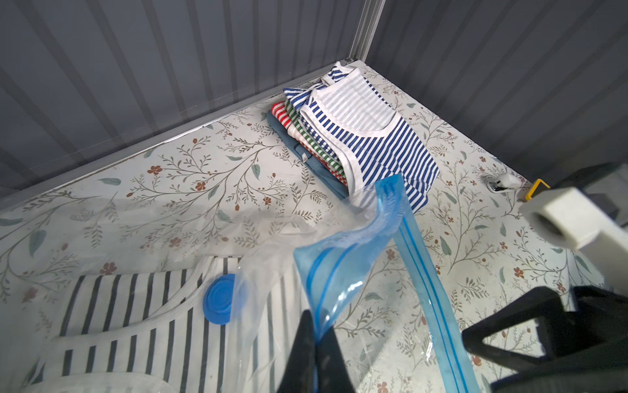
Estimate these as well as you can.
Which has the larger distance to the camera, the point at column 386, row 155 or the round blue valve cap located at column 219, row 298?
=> the point at column 386, row 155
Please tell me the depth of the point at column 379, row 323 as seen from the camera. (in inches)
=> around 11.6 in
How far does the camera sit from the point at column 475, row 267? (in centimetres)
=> around 36.7 cm
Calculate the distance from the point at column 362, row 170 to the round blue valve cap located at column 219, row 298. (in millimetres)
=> around 254 mm
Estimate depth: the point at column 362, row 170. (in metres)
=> around 0.344 m
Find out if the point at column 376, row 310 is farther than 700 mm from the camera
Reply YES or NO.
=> NO
